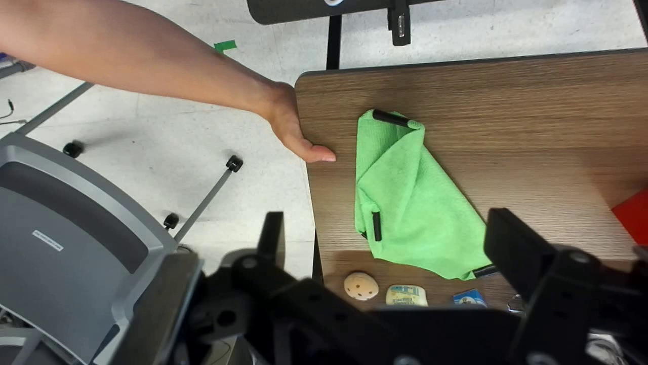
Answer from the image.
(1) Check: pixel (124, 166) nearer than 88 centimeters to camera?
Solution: no
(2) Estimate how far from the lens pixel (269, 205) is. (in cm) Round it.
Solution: That's 159 centimeters.
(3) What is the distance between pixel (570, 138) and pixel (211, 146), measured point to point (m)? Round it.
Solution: Best guess: 1.27 meters.
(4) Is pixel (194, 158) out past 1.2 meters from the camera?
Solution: yes
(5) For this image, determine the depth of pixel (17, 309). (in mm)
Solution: That's 840 millimeters.
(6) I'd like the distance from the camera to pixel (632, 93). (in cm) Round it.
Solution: Estimated at 41 centimeters.
